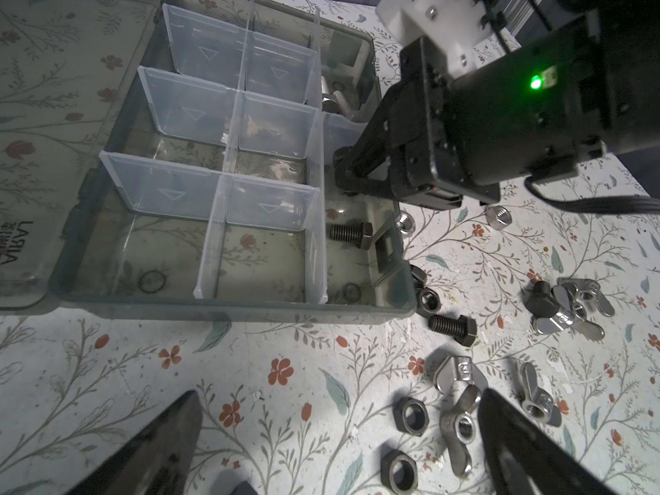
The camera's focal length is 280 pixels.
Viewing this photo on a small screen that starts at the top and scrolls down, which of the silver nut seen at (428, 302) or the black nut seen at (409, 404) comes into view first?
the silver nut
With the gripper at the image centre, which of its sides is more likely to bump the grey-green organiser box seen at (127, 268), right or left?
left
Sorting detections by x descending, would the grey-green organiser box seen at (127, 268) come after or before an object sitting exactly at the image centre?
after
